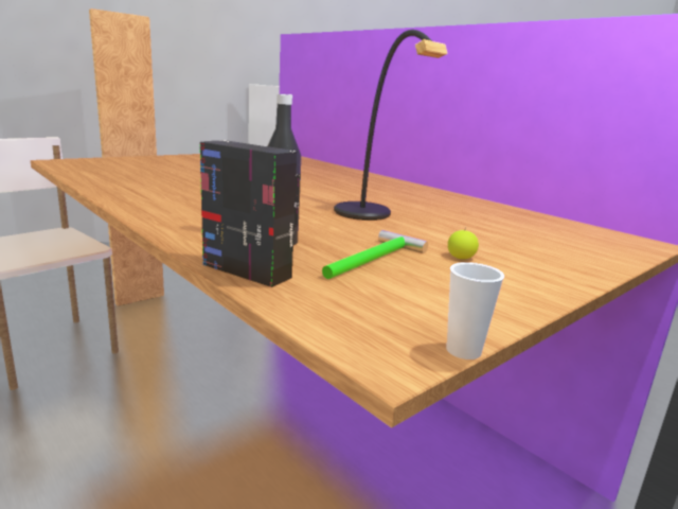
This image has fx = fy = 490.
(1) Distance of the cup at (470, 308) from the lens in mm? Digits only.
Solution: 606
(2) How far is the hammer at (375, 252) to the box at (248, 210) in mm? Digits only.
Solution: 282
(3) Find the depth of the surface at (209, 229). Measure in mm. Digits only.
Solution: 861
